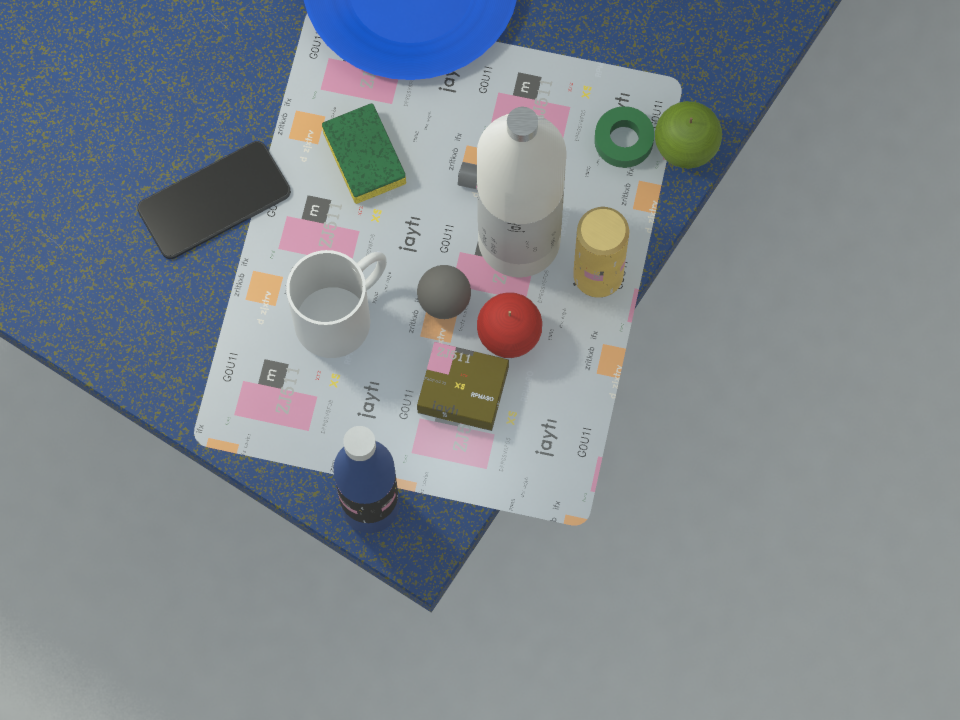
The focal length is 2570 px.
<question>How distant is the can at [600, 251] from the point at [483, 263]? Reply in plain English.</question>
<answer>Looks like 0.6 ft.</answer>
<question>Checking: how far is the can at [600, 251] from my camera right now? Reply in plain English.</question>
<answer>The camera is 8.5 ft from the can at [600, 251].</answer>
<question>The point at [743, 678] or the ball at [444, 292], which one's closer? Reply in plain English.</question>
<answer>The ball at [444, 292] is closer to the camera.</answer>
<question>From this vantage point, how far off is the bottle at [366, 482]? Reply in plain English.</question>
<answer>Maybe 8.2 ft.</answer>
<question>Please report the distance between the lens and the point at [446, 412]. Reply in plain English.</question>
<answer>The depth is 8.7 ft.</answer>
